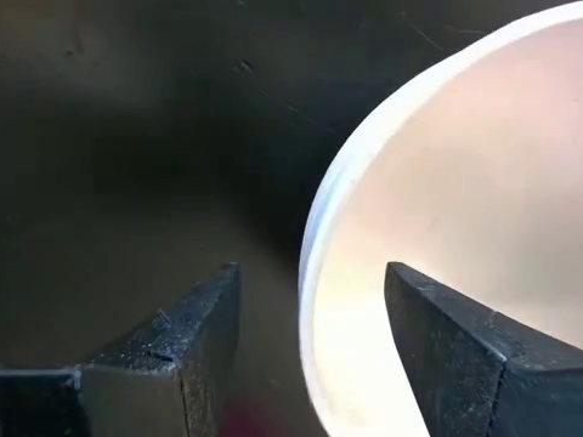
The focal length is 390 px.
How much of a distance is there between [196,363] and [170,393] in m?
0.010

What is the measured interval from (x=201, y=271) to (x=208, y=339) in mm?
92

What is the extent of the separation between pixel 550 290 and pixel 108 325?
176 mm

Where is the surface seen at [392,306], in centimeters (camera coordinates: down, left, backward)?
(2.2, -2.6, -10.1)

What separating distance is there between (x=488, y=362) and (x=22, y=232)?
0.517ft

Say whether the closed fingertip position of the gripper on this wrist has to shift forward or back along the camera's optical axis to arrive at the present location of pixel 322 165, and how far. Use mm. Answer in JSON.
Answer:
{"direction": "forward", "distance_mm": 48}

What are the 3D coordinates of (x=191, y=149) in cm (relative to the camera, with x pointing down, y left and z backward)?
(-2.6, 3.8, -14.7)

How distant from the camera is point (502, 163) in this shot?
140 millimetres

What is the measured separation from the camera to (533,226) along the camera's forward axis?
14.9cm

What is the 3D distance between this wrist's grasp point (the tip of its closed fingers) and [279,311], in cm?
6.7

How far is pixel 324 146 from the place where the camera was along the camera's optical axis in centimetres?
15.5

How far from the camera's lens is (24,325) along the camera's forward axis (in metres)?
0.156

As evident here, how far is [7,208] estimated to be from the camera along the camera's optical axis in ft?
0.469

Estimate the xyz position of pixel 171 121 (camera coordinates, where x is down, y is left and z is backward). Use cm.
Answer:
(-3.5, 4.4, -14.4)

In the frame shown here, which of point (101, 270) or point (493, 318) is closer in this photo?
point (493, 318)

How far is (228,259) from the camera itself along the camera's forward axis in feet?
0.531

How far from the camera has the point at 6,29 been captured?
0.418ft

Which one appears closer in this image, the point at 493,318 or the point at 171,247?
the point at 493,318

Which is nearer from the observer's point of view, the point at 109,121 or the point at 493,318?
the point at 493,318

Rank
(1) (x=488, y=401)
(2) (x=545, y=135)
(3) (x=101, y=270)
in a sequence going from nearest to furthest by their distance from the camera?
(1) (x=488, y=401)
(2) (x=545, y=135)
(3) (x=101, y=270)

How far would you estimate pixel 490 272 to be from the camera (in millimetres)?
155

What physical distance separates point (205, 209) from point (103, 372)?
0.392 ft

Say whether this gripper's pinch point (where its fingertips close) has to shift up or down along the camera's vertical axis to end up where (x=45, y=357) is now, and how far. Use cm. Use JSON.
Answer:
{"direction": "down", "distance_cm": 4.0}

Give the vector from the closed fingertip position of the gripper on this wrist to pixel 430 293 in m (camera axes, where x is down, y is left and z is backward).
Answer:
(-0.002, -0.021, 0.025)

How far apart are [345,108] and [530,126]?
6.3 centimetres

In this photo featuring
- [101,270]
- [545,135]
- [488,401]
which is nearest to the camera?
[488,401]

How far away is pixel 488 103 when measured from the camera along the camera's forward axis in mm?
126
